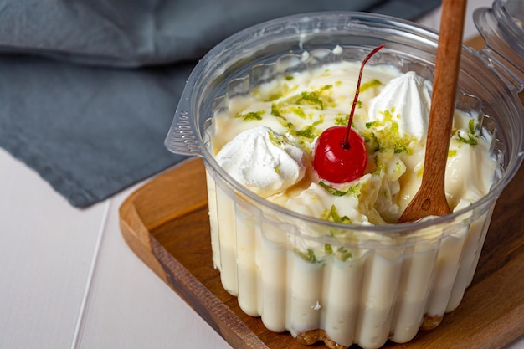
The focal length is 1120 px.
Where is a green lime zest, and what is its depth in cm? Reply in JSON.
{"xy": [335, 216], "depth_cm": 39.5}
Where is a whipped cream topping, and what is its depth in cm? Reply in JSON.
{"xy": [262, 161], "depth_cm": 41.0}
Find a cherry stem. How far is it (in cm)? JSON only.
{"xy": [355, 100], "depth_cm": 40.5}
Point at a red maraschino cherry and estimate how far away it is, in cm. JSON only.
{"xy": [341, 147], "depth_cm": 40.8}
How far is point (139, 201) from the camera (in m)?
0.496
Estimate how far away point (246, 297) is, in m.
0.433
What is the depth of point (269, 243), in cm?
40.0
